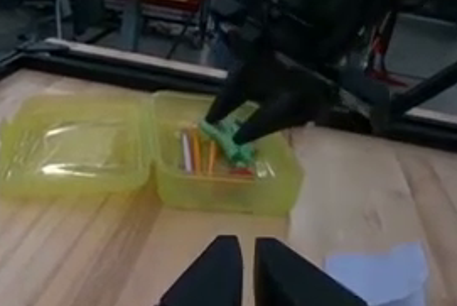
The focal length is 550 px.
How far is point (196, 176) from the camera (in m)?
0.489
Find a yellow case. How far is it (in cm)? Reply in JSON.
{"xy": [75, 139], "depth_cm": 59.1}
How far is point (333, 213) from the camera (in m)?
0.542
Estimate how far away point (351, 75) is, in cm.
45.8
